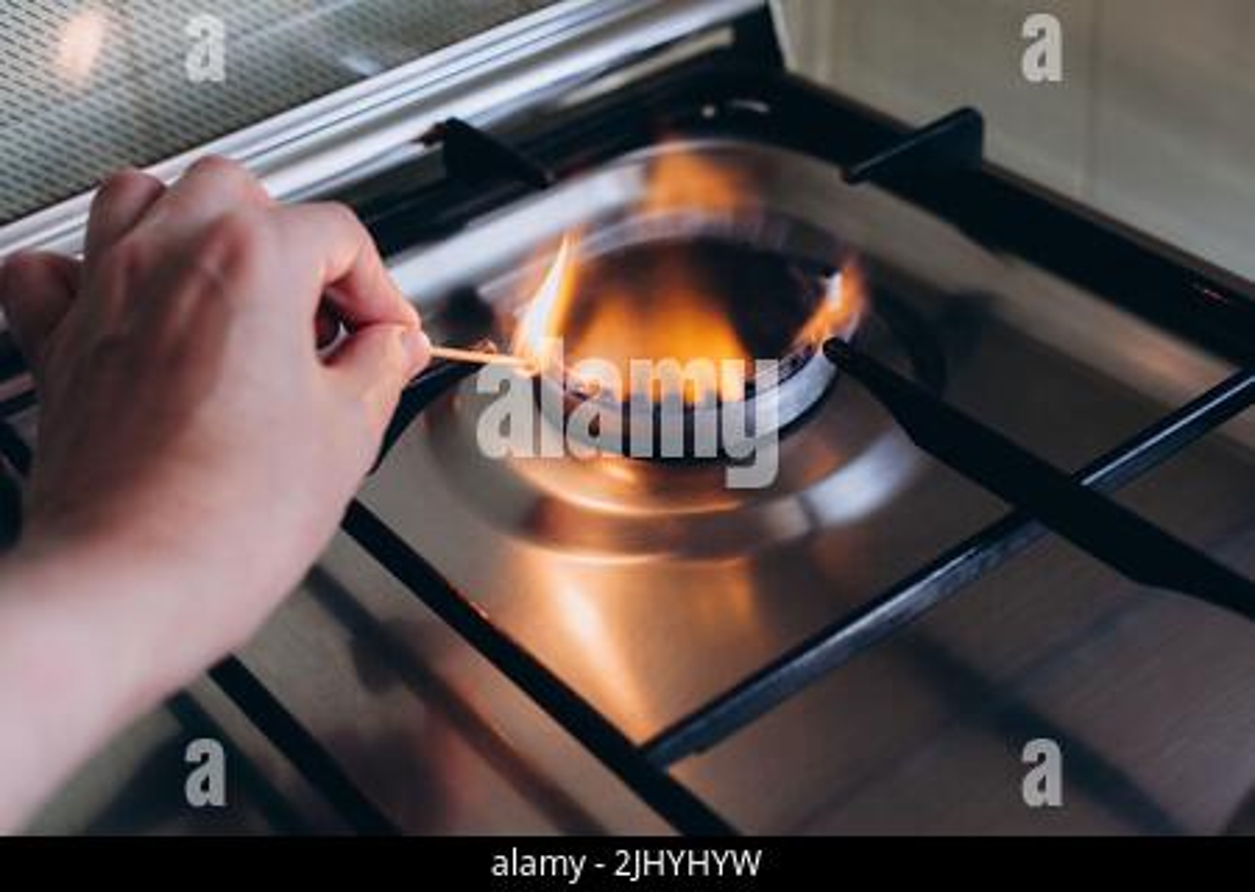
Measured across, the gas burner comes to 0.091m.
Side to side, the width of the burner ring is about 0.086m.
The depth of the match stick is 0.722m.
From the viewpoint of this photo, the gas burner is 0.773m away.
